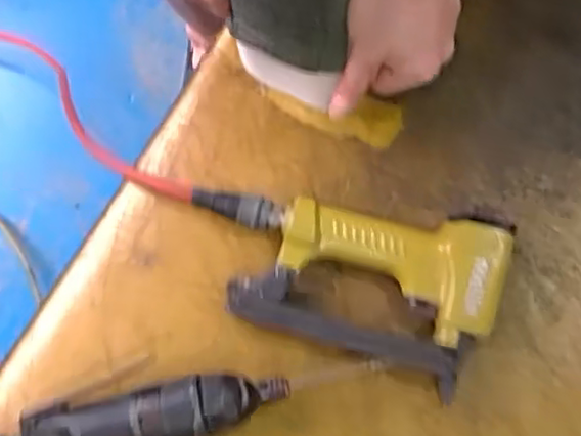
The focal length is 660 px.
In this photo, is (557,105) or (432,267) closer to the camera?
(432,267)

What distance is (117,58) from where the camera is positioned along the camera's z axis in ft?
3.571

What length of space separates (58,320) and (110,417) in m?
0.104

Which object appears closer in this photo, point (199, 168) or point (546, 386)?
point (546, 386)

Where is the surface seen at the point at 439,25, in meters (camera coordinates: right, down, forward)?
(0.107, -0.136, 0.466)

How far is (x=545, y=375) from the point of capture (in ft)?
1.633

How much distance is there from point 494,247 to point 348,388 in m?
0.154

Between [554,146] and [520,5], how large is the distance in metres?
0.131

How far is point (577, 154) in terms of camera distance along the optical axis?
54.2 cm

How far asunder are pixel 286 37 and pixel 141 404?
27.8 centimetres

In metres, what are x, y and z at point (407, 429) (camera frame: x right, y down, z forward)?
(0.090, 0.160, 0.493)

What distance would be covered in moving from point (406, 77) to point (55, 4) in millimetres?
832

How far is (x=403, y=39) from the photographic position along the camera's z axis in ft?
1.517

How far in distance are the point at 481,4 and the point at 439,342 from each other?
0.301 meters

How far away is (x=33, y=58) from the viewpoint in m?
1.087

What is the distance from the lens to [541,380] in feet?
1.630

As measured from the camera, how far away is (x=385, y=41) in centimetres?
46.5

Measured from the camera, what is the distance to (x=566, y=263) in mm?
519

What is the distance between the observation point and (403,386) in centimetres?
50.0

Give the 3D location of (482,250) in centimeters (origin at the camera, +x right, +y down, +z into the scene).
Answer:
(14.2, 2.4, 47.8)
